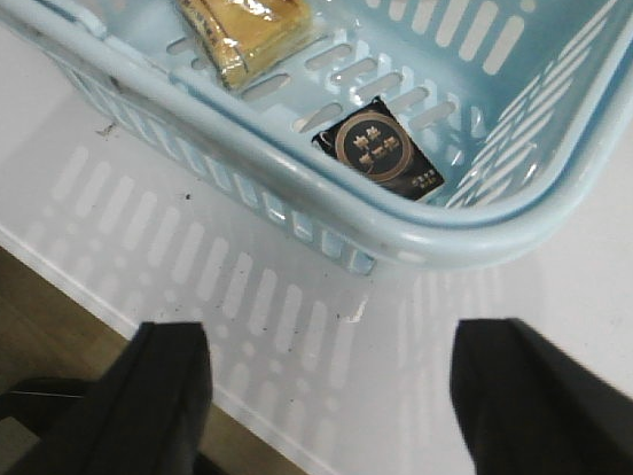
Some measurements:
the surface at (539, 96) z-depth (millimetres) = 288
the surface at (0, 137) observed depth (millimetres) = 383
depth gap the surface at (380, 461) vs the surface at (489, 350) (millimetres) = 234
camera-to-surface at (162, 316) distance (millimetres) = 355
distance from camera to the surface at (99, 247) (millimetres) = 365
